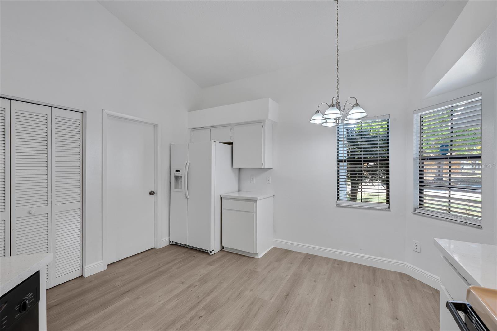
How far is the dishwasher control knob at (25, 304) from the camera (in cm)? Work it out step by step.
Edges: (27, 298), (20, 312)
Physical size ≈ 7.0 cm
Apparent size = √((27 − 20)² + (312 − 298)²) = 16 px
Focal length ≈ 220 px
Distance = focal length × physical size / apparent size = 220 × 7.0 / 16 = 96.2 cm
